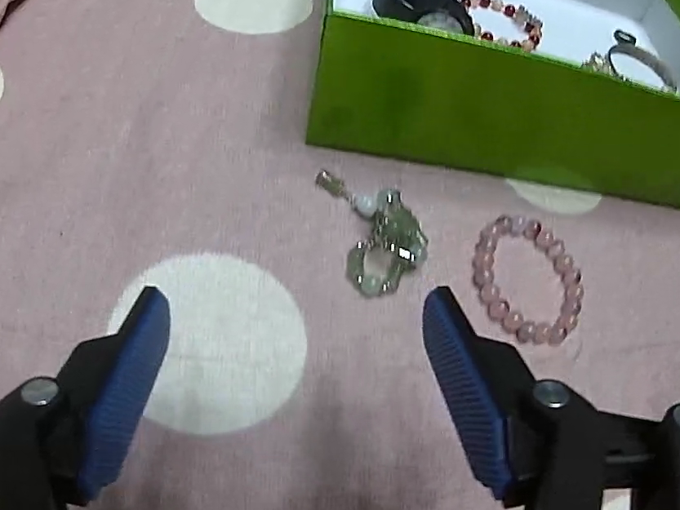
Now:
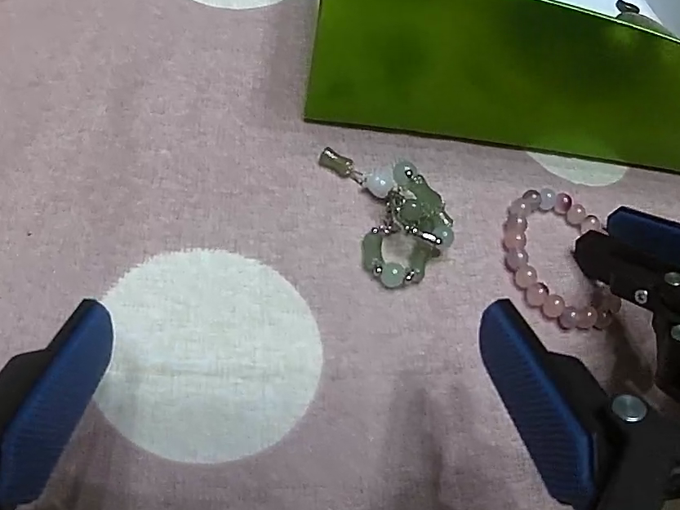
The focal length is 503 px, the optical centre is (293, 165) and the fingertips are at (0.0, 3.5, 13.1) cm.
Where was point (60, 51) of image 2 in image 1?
[89, 68]
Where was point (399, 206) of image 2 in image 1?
[381, 226]
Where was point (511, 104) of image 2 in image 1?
[493, 138]
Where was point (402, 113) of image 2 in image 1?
[393, 141]
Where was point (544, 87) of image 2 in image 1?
[521, 125]
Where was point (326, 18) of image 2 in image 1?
[327, 58]
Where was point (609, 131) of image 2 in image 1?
[586, 165]
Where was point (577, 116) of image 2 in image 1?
[555, 151]
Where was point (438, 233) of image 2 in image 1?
[414, 250]
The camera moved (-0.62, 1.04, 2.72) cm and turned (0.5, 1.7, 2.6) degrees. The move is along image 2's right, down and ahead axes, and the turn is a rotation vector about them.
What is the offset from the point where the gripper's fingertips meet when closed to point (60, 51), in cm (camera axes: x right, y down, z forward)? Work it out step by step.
Same point in image 1: (89, 68)
Lens distortion: too large to triangulate
Depth by eye ≈ 21.7 cm
Right of the camera ≈ -11.1 cm
Down from the camera ≈ -5.4 cm
From the fingertips = (right, down, depth) − fingertips = (-11.1, -5.4, 21.7) − (0.0, 3.5, 13.1) = (-11.1, -8.9, 8.6) cm
Between the fingers? no
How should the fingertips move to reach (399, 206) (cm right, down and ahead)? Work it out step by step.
Same point in image 1: (381, 226)
Lens distortion: small
With the camera's turn undone = (381, 226) rotated by (-0.5, -1.7, -2.6) degrees = (369, 226)
Parallax in x = 369 − 399 = -30 px
Pixels from centre = 369 − 293 = 76 px
Depth = (focal length × move right − pixels from centre × move ahead) ÷ parallax = (503 × (-0.62) − 76 × 2.72) ÷ (-30) = (-311.86 − 206.72) ÷ (-30) = -518.58 ÷ (-30) = 17.3 cm
Right of the camera = (x − centre x) × depth ÷ focal length = (399 − 293) × 17.3 ÷ 503 = 3.6 cm
Down from the camera = (y − centre y) × depth ÷ focal length = (206 − 165) × 17.3 ÷ 503 = 1.4 cm
From the fingertips = (right, down, depth) − fingertips = (3.6, 1.4, 17.3) − (0.0, 3.5, 13.1) = (3.6, -2.1, 4.2) cm
Between the fingers? no
